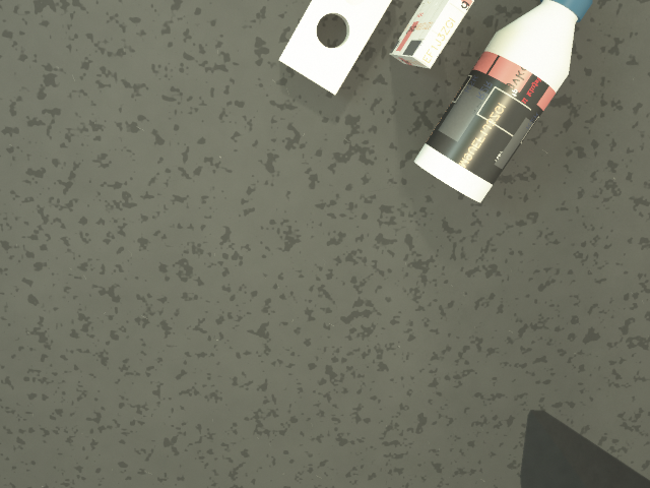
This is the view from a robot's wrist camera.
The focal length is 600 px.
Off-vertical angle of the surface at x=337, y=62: 90 degrees
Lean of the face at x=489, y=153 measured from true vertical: 82 degrees
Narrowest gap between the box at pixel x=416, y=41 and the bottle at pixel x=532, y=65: 3.8 centimeters
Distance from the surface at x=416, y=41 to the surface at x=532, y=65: 8.0 centimeters
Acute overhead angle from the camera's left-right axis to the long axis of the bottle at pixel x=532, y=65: 59 degrees
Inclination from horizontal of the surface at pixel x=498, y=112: 14 degrees
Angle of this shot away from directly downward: 19 degrees
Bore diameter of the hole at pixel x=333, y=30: 2.3 centimeters
